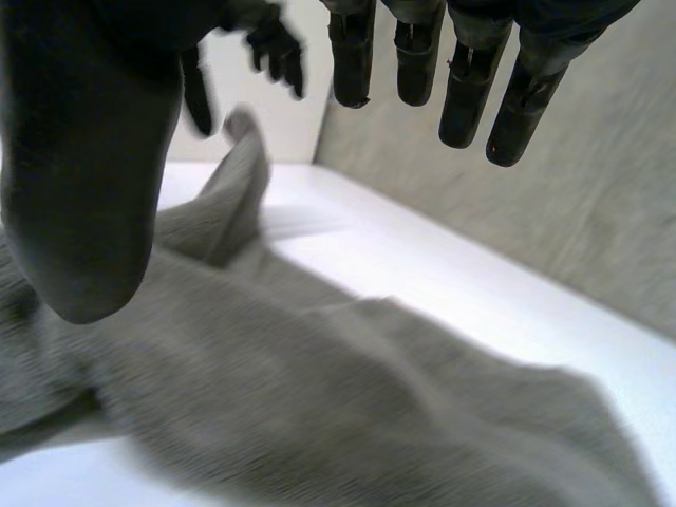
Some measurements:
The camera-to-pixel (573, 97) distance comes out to 61.4 cm.
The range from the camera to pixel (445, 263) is 62.8 cm.
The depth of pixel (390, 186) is 86.0 cm.
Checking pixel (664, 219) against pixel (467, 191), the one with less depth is pixel (664, 219).
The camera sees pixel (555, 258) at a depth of 66.0 cm.
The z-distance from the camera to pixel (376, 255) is 59.3 cm.
